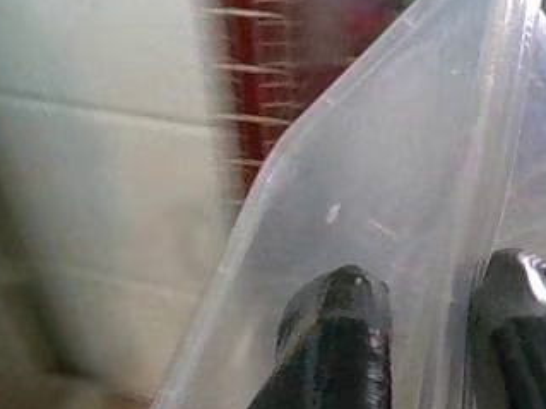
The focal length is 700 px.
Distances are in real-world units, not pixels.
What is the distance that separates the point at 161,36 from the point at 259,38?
0.321 ft

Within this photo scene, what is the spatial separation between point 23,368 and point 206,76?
0.452 metres

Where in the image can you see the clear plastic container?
[420,286]

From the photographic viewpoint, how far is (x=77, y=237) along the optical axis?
86.3 centimetres

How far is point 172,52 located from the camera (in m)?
0.637

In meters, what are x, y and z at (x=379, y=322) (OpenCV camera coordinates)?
(0.012, 0.013, 0.075)

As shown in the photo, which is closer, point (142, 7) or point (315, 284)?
point (315, 284)

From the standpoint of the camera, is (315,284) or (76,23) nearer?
(315,284)

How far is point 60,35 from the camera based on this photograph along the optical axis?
26.47 inches

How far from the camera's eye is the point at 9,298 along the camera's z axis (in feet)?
2.800

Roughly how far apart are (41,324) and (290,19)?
20.36 inches

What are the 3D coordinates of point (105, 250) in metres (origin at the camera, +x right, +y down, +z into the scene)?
(-0.196, 0.056, 0.859)

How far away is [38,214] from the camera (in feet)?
2.841

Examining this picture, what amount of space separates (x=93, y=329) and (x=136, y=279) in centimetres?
13.3

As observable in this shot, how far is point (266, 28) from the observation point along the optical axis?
0.577 meters

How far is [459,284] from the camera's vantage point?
86 millimetres

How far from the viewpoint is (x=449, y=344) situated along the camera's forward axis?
0.271 ft

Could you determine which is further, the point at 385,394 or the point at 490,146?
the point at 490,146
